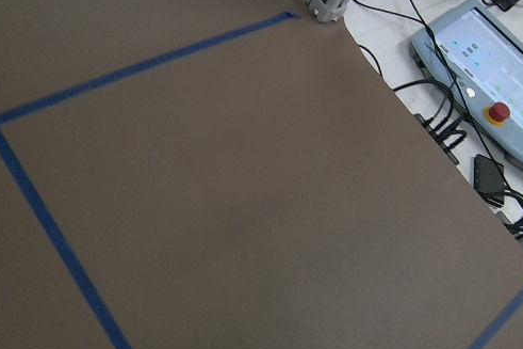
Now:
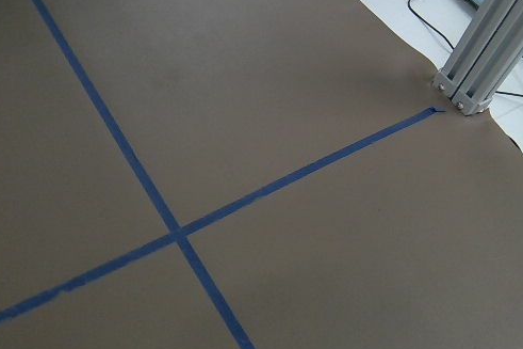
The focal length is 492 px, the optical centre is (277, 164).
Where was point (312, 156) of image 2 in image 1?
[152, 51]
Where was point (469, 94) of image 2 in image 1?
[323, 0]
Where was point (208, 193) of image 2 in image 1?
[28, 82]
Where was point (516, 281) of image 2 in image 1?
[341, 181]
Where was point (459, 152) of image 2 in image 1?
[308, 58]
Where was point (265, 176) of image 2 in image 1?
[97, 68]
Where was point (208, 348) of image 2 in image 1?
[11, 236]
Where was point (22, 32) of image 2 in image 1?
out of view
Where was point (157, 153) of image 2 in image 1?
out of view
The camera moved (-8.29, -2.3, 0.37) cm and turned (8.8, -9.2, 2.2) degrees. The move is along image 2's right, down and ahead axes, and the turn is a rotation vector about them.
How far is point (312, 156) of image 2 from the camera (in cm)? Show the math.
Same point in image 1: (152, 51)
Lens distortion: small
Corrected for the turn = (152, 51) rotated by (-8.8, 9.2, -2.2) degrees = (233, 134)
Parallax in x = 233 - 312 = -79 px
Pixels from centre = 233 - 277 = -44 px
Depth = (focal length × move right - pixels from centre × move ahead) / parallax = (492 × (-8.29) - (-44) × 0.37) / (-79) = (-4078.68 - (-16.28)) / (-79) = -4062.4 / (-79) = 51.4 cm
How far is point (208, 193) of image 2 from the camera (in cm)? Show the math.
Same point in image 1: (28, 82)
Lens distortion: small
Corrected for the turn = (28, 82) rotated by (-8.8, 9.2, -2.2) degrees = (122, 169)
Parallax in x = 122 - 208 = -86 px
Pixels from centre = 122 - 277 = -155 px
Depth = (focal length × move right - pixels from centre × move ahead) / parallax = (492 × (-8.29) - (-155) × 0.37) / (-86) = (-4078.68 - (-57.35)) / (-86) = -4021.33 / (-86) = 46.8 cm
